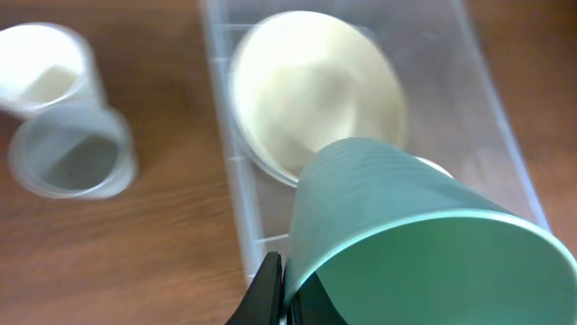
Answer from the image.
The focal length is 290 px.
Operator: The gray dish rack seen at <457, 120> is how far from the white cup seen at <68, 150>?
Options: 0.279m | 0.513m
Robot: 0.513m
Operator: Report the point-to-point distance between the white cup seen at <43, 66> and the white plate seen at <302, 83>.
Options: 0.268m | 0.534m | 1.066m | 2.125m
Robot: 0.268m
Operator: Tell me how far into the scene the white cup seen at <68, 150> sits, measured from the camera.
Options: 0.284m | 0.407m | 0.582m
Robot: 0.284m
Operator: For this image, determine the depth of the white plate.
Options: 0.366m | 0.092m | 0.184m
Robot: 0.366m
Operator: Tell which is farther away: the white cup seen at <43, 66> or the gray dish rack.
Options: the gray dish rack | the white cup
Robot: the gray dish rack
